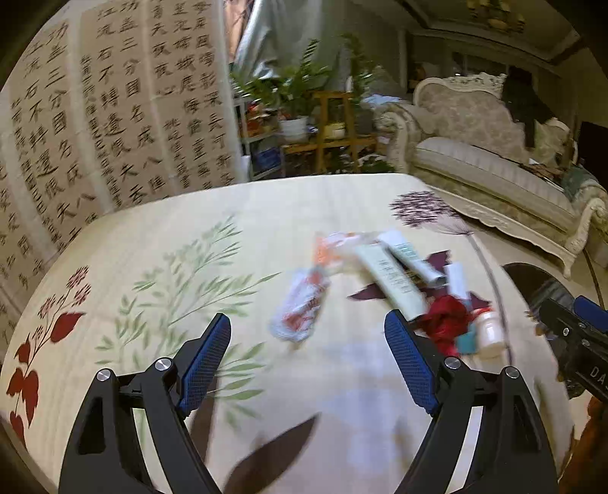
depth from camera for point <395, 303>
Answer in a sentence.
The range from the camera to point <395, 303> is 17.5 centimetres.
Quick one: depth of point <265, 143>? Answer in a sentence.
Point <265, 143> appears at a camera distance of 130.9 centimetres.
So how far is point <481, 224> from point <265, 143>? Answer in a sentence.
Taking depth into account, point <481, 224> and point <265, 143> are 157.2 centimetres apart.
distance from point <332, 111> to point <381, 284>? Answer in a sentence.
The direct distance between point <332, 111> and point <381, 284> works out to 122.1 centimetres.
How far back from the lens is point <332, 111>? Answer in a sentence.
The photo places point <332, 111> at a depth of 109.5 centimetres.
